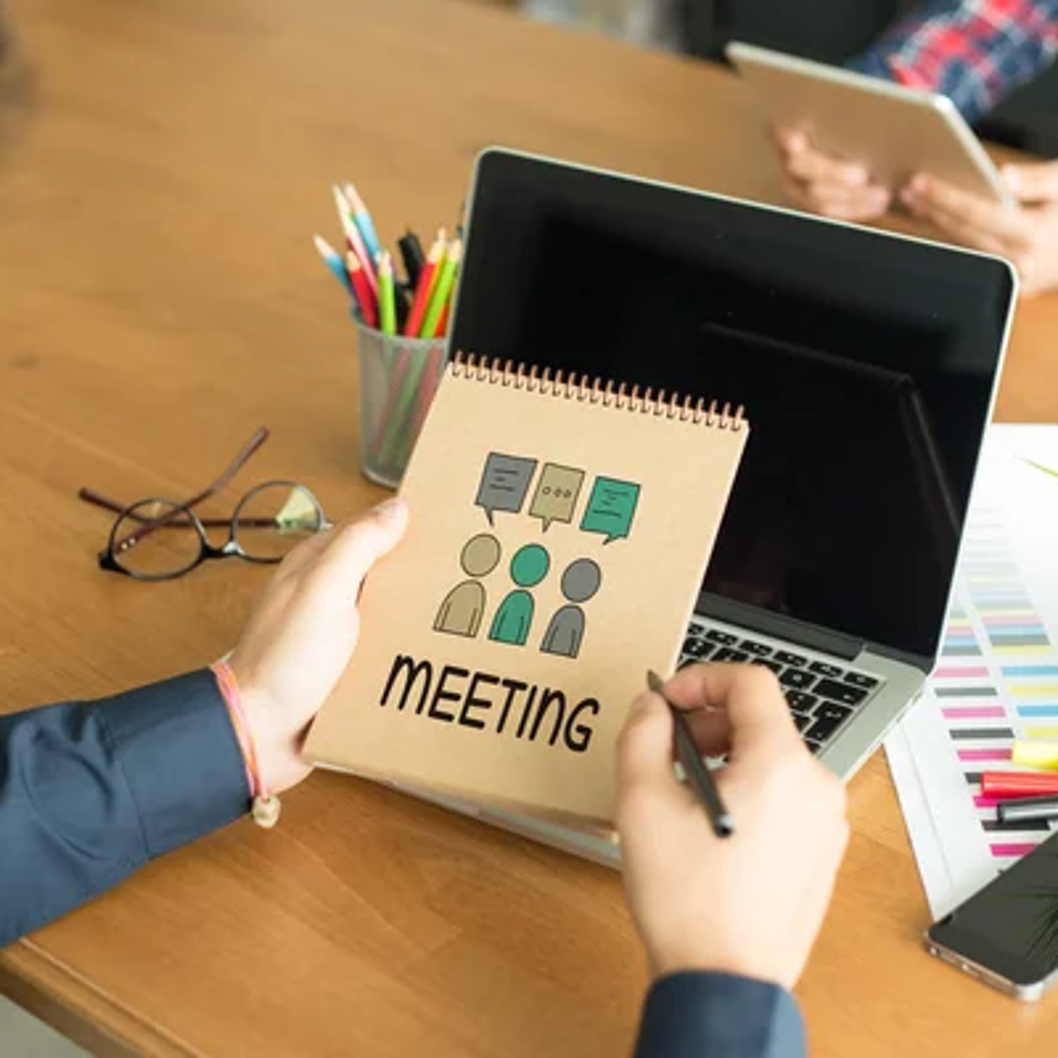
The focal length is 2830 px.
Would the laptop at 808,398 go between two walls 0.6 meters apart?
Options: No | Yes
Yes

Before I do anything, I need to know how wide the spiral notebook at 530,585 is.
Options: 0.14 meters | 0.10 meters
0.14 meters

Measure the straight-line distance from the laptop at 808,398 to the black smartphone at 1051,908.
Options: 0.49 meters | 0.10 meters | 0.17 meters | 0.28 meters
0.28 meters

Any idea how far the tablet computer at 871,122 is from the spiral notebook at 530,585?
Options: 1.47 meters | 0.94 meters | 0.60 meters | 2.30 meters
0.60 meters

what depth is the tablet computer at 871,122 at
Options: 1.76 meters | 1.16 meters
1.76 meters

